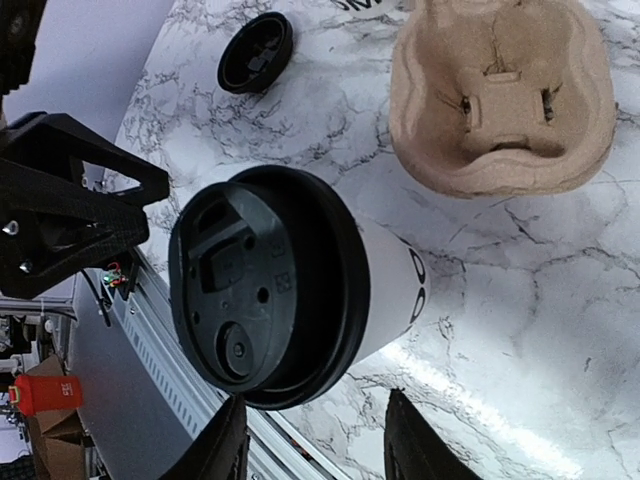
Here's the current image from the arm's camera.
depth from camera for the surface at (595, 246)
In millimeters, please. 133 mm
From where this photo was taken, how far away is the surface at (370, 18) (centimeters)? 23.2 cm
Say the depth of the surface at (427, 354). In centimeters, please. 18.4 cm
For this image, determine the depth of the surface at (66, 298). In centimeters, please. 64.3 cm
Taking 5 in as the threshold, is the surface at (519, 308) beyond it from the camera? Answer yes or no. Yes
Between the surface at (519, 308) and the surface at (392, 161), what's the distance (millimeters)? 117 mm
